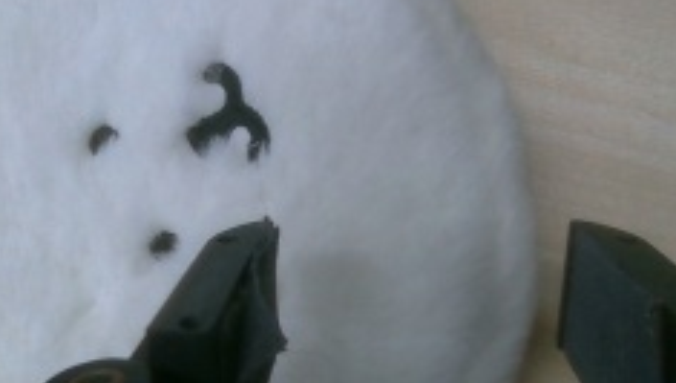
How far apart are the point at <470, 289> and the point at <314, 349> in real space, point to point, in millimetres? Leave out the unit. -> 33
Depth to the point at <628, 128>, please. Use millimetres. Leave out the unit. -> 127
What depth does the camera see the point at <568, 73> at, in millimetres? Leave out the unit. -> 131
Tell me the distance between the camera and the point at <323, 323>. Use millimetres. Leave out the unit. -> 122
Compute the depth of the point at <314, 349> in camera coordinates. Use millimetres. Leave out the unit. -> 124
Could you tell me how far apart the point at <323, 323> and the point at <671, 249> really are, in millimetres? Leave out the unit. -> 72
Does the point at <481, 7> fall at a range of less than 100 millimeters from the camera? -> no
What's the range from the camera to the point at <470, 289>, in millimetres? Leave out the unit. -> 121
